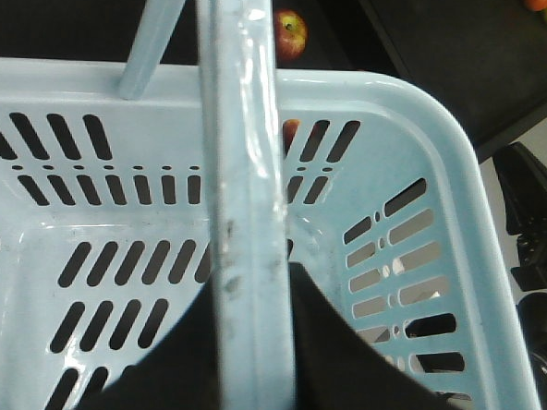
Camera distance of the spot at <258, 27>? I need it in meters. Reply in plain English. In this image, the depth of the spot at <258, 27> is roughly 0.092 meters.
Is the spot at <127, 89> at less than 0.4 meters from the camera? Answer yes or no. Yes
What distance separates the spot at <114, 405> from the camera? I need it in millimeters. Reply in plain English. In camera coordinates, the spot at <114, 405> has a depth of 59 millimeters.
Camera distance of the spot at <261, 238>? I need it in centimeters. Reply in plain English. From where the picture was taken, the spot at <261, 238> is about 8.5 centimeters away.
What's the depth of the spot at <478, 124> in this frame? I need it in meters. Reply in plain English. The spot at <478, 124> lies at roughly 0.900 meters from the camera.
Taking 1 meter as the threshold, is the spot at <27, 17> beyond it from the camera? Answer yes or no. No
